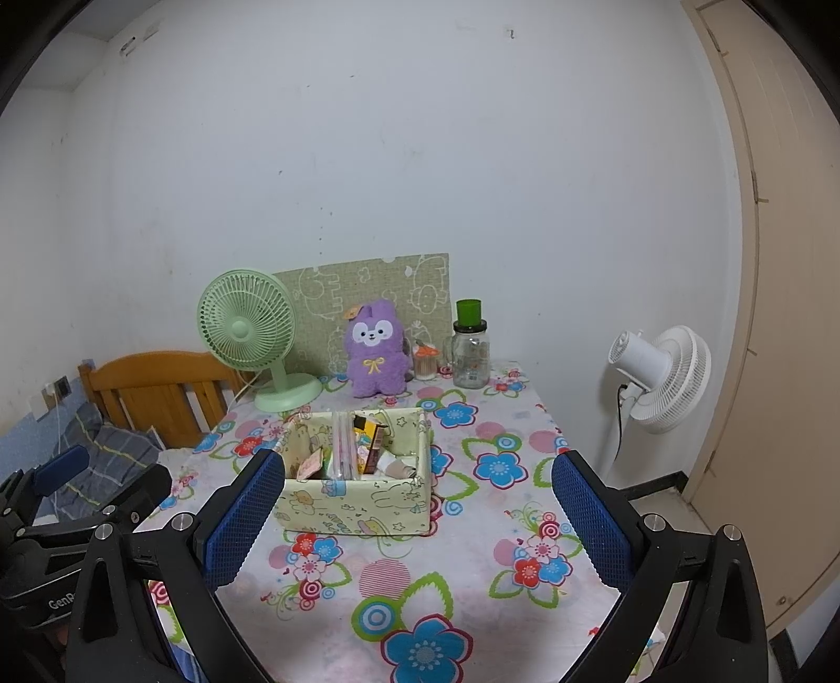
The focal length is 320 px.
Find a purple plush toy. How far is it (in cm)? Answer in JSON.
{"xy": [377, 366], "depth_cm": 68.4}
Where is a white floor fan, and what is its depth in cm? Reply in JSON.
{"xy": [669, 371], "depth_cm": 60.6}
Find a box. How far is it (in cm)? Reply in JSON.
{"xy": [322, 506], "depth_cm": 32.8}
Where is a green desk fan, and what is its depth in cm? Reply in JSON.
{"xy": [246, 314], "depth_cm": 55.0}
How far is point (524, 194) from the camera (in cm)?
66.6
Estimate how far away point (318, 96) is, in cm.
56.0
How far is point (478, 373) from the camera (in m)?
0.680
